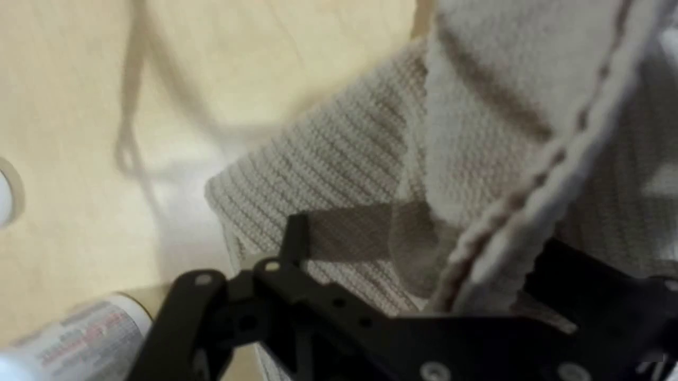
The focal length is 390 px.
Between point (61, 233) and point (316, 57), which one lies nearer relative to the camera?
point (316, 57)

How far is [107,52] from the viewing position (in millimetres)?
195

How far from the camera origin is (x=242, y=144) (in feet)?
0.579

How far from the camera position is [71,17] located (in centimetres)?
20.0

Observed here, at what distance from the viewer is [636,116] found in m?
0.122

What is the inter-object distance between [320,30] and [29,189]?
0.208 metres

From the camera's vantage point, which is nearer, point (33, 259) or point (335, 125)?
point (335, 125)

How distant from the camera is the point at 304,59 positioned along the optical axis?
159mm

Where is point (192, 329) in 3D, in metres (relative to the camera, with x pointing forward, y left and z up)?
(0.088, 0.034, -0.031)

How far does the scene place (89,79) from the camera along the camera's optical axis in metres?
0.202

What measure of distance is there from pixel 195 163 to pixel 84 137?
7.5cm

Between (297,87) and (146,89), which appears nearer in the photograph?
(297,87)

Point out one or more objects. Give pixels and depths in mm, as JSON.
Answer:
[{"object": "towel", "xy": [328, 169], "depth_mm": 151}]

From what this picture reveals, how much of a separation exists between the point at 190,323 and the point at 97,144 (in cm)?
16.2

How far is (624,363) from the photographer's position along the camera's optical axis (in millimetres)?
74

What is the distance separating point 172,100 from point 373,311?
0.148 metres

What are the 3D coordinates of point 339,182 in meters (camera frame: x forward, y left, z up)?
(0.151, 0.001, 0.004)

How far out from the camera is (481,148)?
13.2 centimetres
